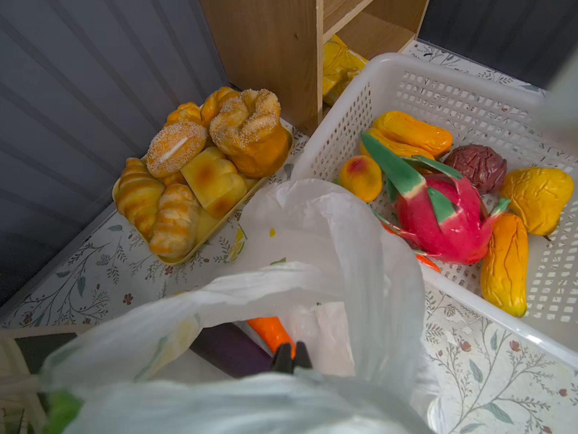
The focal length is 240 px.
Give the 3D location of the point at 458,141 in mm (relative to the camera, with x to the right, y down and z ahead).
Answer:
(264, -109, 374)

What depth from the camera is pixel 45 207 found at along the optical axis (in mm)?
410

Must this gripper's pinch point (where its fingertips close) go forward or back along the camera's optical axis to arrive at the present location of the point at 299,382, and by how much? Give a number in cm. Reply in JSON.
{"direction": "back", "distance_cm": 2.2}

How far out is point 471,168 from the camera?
0.32 meters

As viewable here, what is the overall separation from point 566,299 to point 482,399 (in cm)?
14.1

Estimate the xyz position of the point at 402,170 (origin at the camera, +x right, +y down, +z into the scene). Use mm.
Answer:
(137, -53, 291)

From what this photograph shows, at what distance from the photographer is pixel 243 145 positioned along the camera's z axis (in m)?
0.36

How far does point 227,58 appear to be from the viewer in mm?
479

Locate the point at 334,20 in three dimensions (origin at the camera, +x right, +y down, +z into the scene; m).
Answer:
(0.057, -0.231, 0.305)

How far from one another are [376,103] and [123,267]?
0.49 m

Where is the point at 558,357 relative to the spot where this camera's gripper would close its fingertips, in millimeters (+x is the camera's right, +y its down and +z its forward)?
(234, 63, 113)

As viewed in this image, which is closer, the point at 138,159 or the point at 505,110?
the point at 505,110

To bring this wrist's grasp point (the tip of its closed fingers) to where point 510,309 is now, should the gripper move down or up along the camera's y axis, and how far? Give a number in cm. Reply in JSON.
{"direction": "down", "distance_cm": 4.8}

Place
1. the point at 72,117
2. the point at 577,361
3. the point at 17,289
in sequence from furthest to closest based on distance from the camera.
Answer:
the point at 17,289, the point at 72,117, the point at 577,361

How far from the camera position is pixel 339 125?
0.35 metres

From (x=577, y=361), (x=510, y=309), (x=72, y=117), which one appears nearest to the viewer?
(x=577, y=361)

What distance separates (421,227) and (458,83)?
7.83 inches

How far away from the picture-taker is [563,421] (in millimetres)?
267

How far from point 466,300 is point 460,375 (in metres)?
0.13

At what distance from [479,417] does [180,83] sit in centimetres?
65.2

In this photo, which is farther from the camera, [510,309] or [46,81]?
[46,81]

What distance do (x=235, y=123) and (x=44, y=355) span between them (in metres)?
0.35

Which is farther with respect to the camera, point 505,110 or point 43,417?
point 505,110

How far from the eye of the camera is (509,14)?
0.43 meters

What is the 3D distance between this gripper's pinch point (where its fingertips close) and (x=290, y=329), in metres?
0.24

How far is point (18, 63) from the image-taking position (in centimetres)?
30.2

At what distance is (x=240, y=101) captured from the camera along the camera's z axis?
40.7 centimetres
